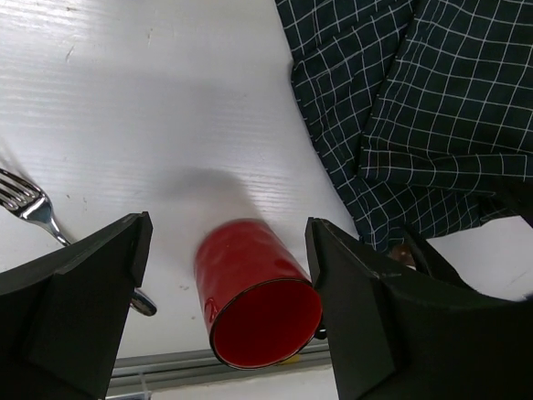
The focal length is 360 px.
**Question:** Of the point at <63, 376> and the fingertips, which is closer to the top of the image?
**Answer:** The fingertips.

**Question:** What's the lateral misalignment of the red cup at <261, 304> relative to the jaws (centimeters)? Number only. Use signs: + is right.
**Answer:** 2.5

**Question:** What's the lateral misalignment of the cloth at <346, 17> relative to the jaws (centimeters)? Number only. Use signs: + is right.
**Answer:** 8.3

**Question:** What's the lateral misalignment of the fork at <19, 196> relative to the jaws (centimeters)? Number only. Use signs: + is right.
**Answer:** -14.8

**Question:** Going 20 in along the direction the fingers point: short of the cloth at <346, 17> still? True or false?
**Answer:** False.

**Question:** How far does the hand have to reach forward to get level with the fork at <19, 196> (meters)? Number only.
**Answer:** 0.067

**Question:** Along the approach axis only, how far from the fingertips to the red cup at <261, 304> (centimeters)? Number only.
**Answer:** 3.8

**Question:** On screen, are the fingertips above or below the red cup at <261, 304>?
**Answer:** Above.

